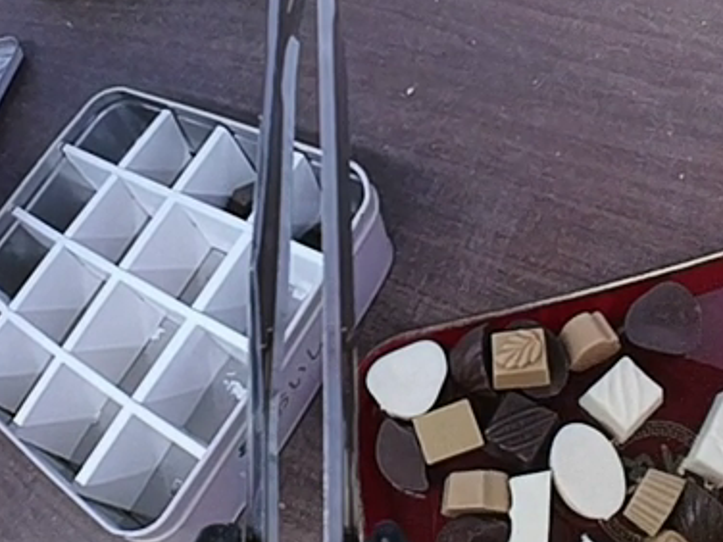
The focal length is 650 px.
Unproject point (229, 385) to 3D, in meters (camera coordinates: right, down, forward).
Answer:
(-0.058, 0.052, 0.287)

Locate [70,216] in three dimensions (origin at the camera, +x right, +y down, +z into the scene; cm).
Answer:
(-16.1, -2.8, 33.6)

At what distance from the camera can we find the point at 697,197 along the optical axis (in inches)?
11.75

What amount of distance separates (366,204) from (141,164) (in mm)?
130

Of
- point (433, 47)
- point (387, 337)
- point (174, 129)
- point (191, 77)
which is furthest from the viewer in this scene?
point (191, 77)

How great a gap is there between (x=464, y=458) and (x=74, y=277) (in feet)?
0.66

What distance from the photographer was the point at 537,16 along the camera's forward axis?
37.5 cm

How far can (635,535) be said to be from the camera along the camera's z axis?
0.23 m

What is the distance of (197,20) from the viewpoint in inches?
17.27

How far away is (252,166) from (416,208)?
8.6 centimetres

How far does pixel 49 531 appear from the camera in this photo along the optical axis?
0.28 m

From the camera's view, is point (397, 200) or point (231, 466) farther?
point (397, 200)

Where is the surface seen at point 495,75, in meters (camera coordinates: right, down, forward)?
(0.078, -0.110, 0.360)

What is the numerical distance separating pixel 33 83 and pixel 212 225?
26.9cm

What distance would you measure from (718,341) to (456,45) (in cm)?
22.7

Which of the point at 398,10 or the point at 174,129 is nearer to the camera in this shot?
the point at 174,129

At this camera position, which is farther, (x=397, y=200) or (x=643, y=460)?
(x=397, y=200)

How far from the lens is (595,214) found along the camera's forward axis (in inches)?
12.05

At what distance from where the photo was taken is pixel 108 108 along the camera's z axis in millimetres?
339

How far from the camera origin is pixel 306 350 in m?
0.27

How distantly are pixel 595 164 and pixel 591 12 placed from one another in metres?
0.12

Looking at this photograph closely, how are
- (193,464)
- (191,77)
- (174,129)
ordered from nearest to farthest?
1. (193,464)
2. (174,129)
3. (191,77)

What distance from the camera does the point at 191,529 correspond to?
23.7 cm
